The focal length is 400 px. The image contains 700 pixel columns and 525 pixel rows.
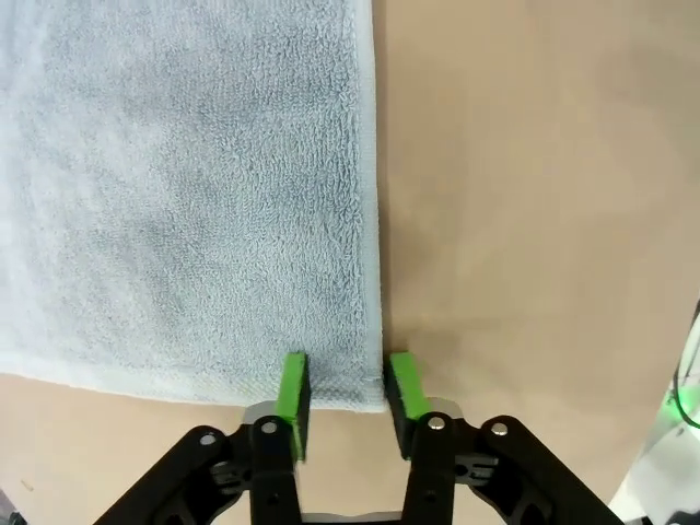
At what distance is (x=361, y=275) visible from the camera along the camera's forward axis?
5.53 inches

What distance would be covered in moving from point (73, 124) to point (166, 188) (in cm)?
5.5

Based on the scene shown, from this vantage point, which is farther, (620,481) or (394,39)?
(620,481)

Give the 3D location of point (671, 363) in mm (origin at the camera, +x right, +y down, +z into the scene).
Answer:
(156, 44, 142)

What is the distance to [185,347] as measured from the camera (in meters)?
0.160

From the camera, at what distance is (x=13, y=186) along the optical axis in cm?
14.0

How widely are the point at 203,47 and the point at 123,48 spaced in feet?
0.119

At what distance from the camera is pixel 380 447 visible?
170 mm

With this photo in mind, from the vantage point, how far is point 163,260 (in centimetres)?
14.6

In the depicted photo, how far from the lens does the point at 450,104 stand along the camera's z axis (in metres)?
0.117

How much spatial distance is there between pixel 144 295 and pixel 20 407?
7.24 inches

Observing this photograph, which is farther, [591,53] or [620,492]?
[620,492]

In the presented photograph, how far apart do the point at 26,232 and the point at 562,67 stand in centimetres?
23.9

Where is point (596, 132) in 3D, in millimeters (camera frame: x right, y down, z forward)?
(86, -48, 113)

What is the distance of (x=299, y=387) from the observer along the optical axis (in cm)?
12.8

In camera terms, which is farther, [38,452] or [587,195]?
[38,452]

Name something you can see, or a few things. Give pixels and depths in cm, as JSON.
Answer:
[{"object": "table", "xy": [525, 219], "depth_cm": 12.7}]

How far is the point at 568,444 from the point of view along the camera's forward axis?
0.533ft
